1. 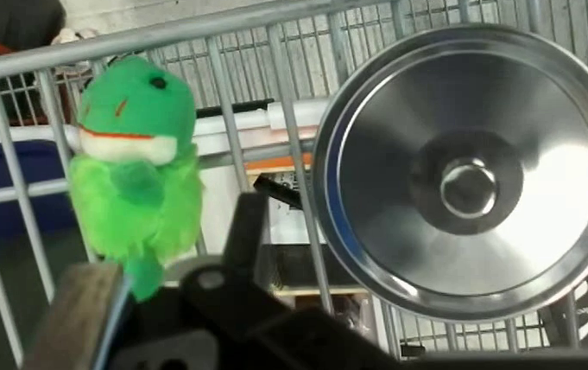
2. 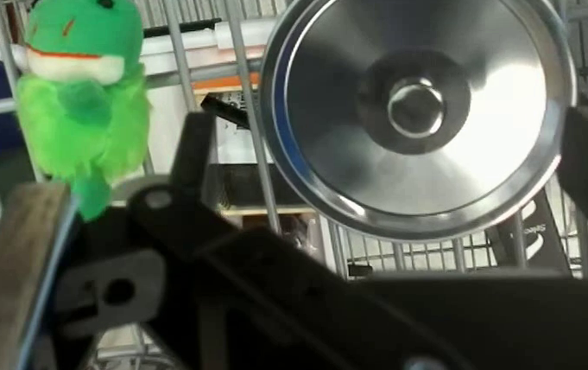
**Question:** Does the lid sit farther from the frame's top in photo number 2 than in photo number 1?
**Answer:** no

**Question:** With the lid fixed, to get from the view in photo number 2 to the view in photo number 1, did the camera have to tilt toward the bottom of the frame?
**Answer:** no

